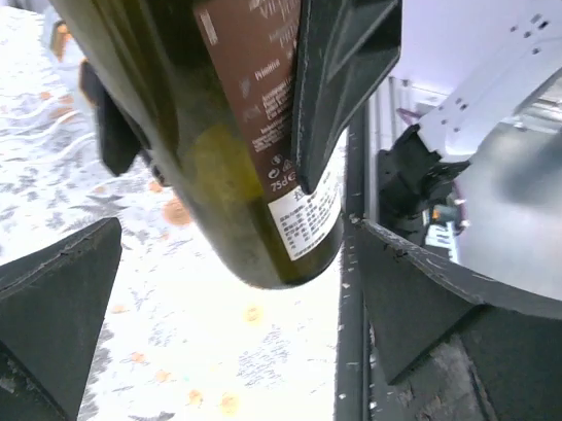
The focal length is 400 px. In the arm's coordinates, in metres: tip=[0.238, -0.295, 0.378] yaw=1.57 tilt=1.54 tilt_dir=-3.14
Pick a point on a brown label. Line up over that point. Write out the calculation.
Brown label: pixel (249, 24)
Going straight down, the gripper lands at: (200, 404)
Gap right in the image ≈ -0.004 m
Gap up in the image ≈ 0.021 m
Image right, in the arm's axes = (cos(yaw), sin(yaw)) = (cos(1.57), sin(1.57)) = (0.001, 1.000)
Image up, in the arm's axes = (-sin(yaw), cos(yaw)) = (-1.000, 0.001)
Move = gap right * image right + gap up * image up = -0.004 * (0.001, 1.000) + 0.021 * (-1.000, 0.001) = (-0.021, -0.004) m
Goal = tip + move = (0.238, -0.295) + (-0.021, -0.004) = (0.217, -0.299) m
Length of the move = sqrt((-0.021)^2 + (-0.004)^2) = 0.021 m
Lined up before the move (within 0.02 m)? 0.021 >= 0.02, so no
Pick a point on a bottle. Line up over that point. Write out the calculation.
Bottle: pixel (182, 14)
Going straight down, the gripper lands at: (200, 404)
Gap right in the image ≈ -0.021 m
Gap up in the image ≈ 0.017 m
Image right, in the arm's axes = (cos(yaw), sin(yaw)) = (cos(1.57), sin(1.57)) = (0.001, 1.000)
Image up, in the arm's axes = (-sin(yaw), cos(yaw)) = (-1.000, 0.001)
Move = gap right * image right + gap up * image up = -0.021 * (0.001, 1.000) + 0.017 * (-1.000, 0.001) = (-0.017, -0.021) m
Goal = tip + move = (0.238, -0.295) + (-0.017, -0.021) = (0.221, -0.316) m
Length of the move = sqrt((-0.017)^2 + (-0.021)^2) = 0.027 m
Lined up before the move (within 0.02 m)? 0.027 >= 0.02, so no
